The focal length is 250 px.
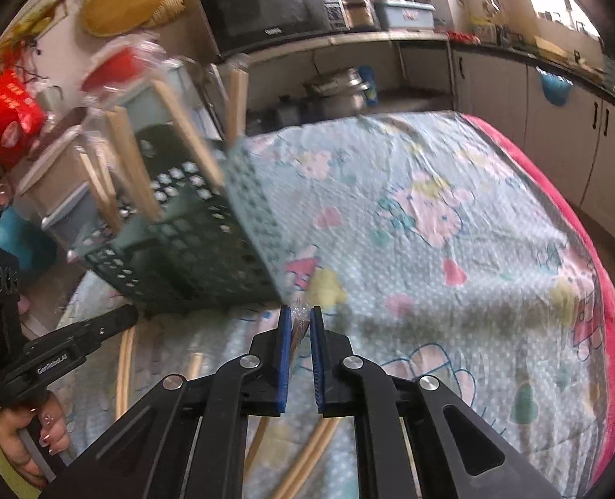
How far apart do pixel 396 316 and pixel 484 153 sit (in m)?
0.31

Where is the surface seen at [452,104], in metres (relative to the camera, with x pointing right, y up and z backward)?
(0.795, 0.791, -1.009)

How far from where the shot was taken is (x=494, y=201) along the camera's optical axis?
0.706 ft

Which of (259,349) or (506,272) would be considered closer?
(259,349)

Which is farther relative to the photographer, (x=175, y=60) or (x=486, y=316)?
(x=175, y=60)

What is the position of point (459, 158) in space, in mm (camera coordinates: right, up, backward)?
(215, 128, -286)

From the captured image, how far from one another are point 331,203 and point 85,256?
0.27 metres

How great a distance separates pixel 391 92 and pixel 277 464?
1487mm

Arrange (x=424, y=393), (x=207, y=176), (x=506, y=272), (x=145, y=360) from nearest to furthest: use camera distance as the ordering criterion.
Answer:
(x=424, y=393), (x=207, y=176), (x=506, y=272), (x=145, y=360)

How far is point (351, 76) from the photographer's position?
0.71 meters

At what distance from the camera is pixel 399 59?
1.09 metres

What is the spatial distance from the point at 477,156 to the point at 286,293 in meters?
0.33

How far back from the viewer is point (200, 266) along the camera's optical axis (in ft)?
0.56

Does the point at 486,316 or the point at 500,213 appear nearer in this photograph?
the point at 486,316

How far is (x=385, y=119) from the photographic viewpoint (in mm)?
432

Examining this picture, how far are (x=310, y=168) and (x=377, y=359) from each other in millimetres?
280

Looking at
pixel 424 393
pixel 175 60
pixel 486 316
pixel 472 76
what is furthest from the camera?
pixel 472 76

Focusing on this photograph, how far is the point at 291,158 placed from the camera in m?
0.39

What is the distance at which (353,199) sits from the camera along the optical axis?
0.27 meters

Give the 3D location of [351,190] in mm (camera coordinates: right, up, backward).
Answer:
(52, 70, -286)

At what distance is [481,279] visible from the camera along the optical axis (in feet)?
0.53

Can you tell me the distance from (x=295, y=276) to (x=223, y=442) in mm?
177

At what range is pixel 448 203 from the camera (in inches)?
9.08
